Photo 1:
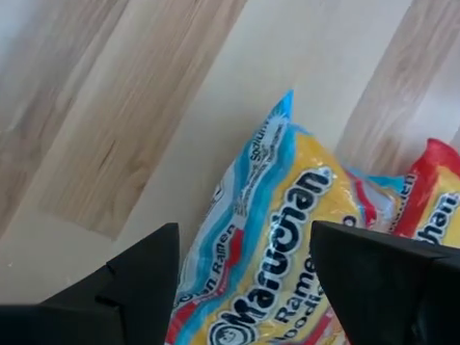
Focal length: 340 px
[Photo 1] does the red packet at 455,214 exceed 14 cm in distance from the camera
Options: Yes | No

Yes

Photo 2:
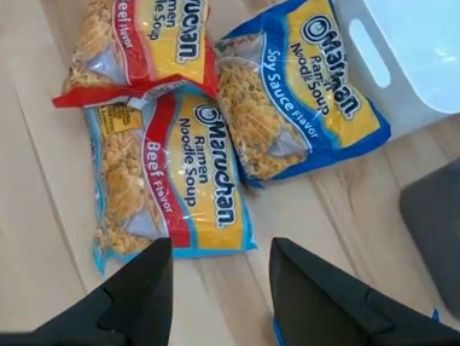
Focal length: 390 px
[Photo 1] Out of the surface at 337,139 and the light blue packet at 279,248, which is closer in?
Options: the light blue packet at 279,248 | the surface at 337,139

the light blue packet at 279,248

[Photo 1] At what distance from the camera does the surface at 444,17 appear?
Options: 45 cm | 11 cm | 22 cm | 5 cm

22 cm

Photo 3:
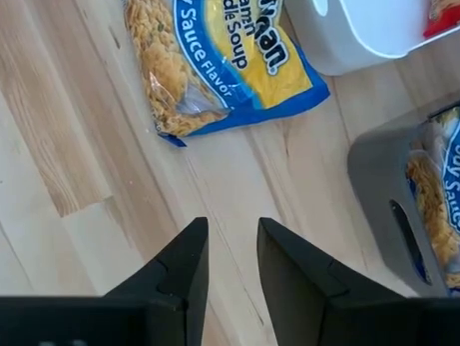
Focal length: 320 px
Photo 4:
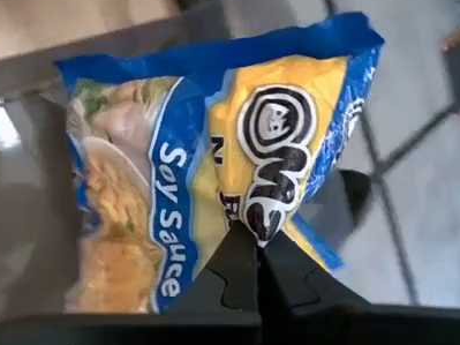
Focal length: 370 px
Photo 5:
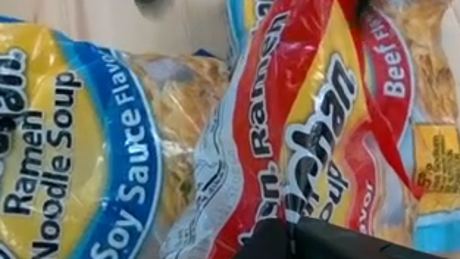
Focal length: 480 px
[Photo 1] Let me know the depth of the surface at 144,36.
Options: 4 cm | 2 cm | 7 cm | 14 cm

14 cm

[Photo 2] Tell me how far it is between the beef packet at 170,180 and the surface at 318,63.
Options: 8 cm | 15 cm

15 cm

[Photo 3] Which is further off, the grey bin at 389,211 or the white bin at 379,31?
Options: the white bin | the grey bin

the white bin

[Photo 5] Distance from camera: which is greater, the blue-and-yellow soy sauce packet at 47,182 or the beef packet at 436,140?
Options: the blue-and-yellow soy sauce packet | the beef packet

the beef packet

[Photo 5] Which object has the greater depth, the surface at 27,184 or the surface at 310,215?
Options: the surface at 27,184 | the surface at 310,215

the surface at 27,184

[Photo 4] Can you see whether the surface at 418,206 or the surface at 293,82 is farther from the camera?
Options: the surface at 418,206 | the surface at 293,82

the surface at 418,206

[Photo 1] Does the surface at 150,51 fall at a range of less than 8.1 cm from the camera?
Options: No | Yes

No

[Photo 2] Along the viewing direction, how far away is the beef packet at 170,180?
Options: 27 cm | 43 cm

27 cm

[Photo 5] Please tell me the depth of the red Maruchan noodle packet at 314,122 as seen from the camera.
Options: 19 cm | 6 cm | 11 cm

11 cm

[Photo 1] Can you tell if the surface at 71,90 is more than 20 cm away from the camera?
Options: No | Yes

No

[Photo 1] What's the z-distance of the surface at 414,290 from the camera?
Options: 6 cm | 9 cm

6 cm

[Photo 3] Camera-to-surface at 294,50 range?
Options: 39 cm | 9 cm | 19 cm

19 cm

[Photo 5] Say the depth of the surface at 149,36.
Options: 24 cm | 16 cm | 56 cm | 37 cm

24 cm

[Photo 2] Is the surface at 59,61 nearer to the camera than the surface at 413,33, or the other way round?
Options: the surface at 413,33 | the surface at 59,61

the surface at 59,61

